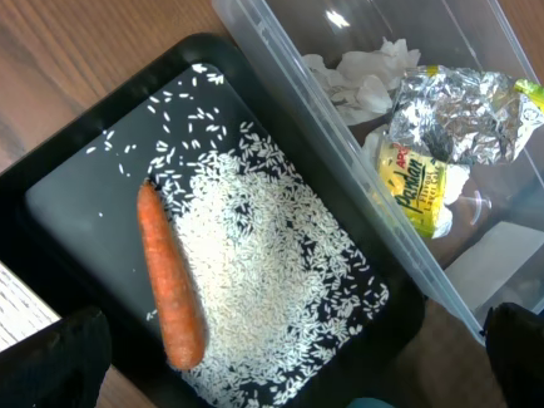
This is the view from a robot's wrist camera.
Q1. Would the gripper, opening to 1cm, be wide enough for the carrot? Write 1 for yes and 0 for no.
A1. 0

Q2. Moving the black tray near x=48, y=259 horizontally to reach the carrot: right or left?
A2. right

